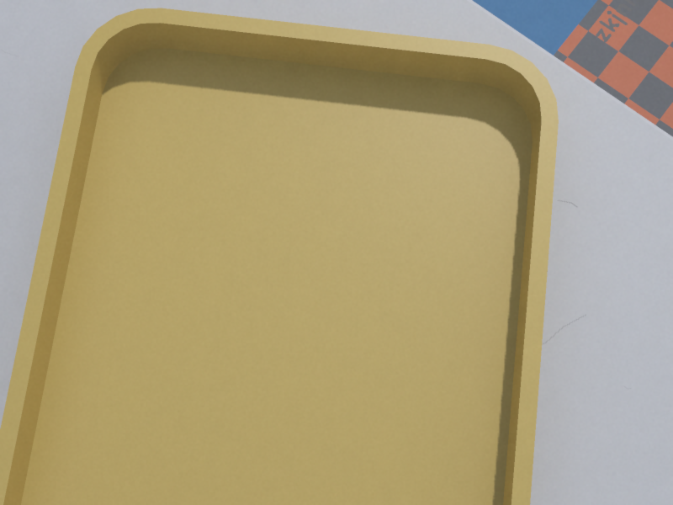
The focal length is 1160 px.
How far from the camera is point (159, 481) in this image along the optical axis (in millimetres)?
307

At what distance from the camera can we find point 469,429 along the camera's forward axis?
31.1cm

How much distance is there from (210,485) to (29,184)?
0.334 ft

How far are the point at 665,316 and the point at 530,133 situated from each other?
6.4cm

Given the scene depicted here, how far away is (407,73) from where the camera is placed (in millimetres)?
340

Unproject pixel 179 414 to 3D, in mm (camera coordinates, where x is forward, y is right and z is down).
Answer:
(312, -42, 44)

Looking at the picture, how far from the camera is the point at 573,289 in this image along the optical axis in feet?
1.067

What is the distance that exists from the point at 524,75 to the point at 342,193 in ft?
0.199

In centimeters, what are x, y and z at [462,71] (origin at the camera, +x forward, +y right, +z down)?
(33.4, 3.6, -5.2)

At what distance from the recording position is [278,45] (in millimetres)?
332

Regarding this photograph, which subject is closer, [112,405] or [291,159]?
[112,405]

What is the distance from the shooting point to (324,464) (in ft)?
1.011

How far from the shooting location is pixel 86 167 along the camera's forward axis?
1.086 ft

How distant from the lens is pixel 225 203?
0.329 metres

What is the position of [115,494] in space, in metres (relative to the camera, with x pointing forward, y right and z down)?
(0.306, -0.058, 0.064)

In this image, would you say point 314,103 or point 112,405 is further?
point 314,103

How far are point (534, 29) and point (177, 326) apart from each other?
2.790 feet

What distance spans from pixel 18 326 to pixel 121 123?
0.065m

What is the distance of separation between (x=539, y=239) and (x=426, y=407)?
0.054 metres

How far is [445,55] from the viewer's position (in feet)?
1.070

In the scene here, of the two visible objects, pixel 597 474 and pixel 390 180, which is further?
pixel 390 180
